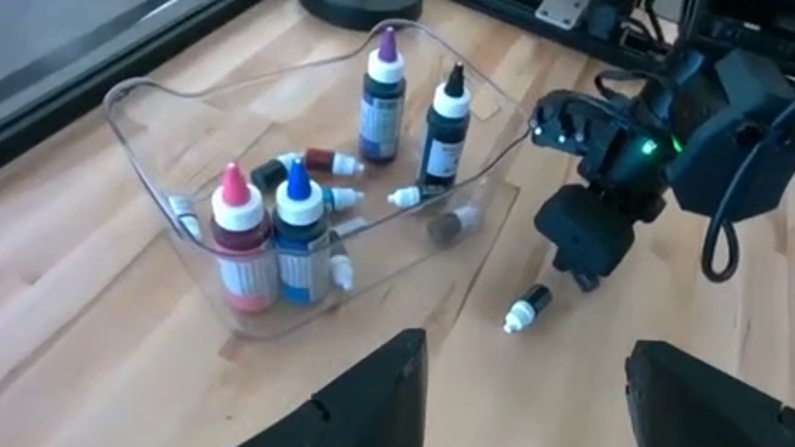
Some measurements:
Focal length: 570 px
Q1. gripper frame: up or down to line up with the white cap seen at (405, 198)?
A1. down

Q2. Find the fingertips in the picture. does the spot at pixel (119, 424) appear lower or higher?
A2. Lower.

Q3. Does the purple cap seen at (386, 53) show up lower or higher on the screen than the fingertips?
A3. Higher.

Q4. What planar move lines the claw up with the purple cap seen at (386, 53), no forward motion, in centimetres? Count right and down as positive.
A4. (-8.7, -5.6)

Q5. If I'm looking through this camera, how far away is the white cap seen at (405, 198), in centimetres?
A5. 48.2

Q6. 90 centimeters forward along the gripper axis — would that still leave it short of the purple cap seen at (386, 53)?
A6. No.

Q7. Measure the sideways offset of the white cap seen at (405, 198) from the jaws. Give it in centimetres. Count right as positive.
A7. -7.7

